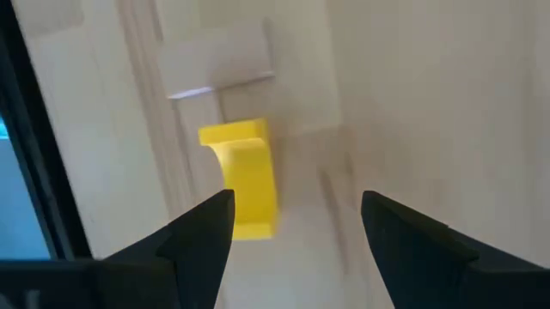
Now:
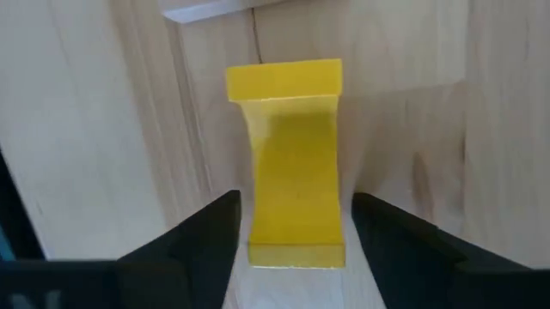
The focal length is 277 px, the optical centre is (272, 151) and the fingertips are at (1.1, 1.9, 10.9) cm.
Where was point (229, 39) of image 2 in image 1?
[206, 105]
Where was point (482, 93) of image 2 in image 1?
[354, 133]
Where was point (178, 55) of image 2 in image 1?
[177, 115]
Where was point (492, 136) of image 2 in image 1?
[365, 158]
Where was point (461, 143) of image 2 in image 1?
[347, 163]
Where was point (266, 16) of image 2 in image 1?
[226, 92]
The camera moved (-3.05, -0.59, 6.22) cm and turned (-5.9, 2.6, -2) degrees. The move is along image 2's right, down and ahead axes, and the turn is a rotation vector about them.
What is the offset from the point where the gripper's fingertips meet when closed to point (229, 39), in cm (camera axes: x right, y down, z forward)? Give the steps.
In image 1: (206, 105)
Lens distortion: small
Corrected for the turn = (206, 105) rotated by (5.9, -2.6, 2) degrees = (193, 72)
Disparity in x = 193 − 229 = -36 px
Pixels from centre = 193 − 272 = -79 px
Depth = (focal length × move right − pixels from centre × move ahead) ÷ disparity = (277 × (-3.05) − (-79) × 6.22) ÷ (-36) = (-844.85 − (-491.38)) ÷ (-36) = -353.47 ÷ (-36) = 9.8 cm
Right of the camera = (x − centre x) × depth ÷ focal length = (229 − 272) × 9.8 ÷ 277 = -1.5 cm
Down from the camera = (y − centre y) × depth ÷ focal length = (39 − 151) × 9.8 ÷ 277 = -4.0 cm
From the fingertips = (right, down, depth) − fingertips = (-1.5, -4.0, 9.8) − (1.1, 1.9, 10.9) = (-2.6, -5.9, -1.1) cm
Between the fingers? no
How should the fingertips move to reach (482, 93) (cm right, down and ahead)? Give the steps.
In image 1: (354, 133)
Lens distortion: small
Corrected for the turn = (354, 133) rotated by (5.9, -2.6, 2) degrees = (342, 107)
Disparity in x = 342 − 482 = -140 px
Pixels from centre = 342 − 272 = 70 px
Depth = (focal length × move right − pixels from centre × move ahead) ÷ disparity = (277 × (-3.05) − 70 × 6.22) ÷ (-140) = (-844.85 − 435.4) ÷ (-140) = -1280.25 ÷ (-140) = 9.1 cm
Right of the camera = (x − centre x) × depth ÷ focal length = (482 − 272) × 9.1 ÷ 277 = 6.9 cm
Down from the camera = (y − centre y) × depth ÷ focal length = (93 − 151) × 9.1 ÷ 277 = -1.9 cm
From the fingertips = (right, down, depth) − fingertips = (6.9, -1.9, 9.1) − (1.1, 1.9, 10.9) = (5.8, -3.8, -1.8) cm
Between the fingers? no
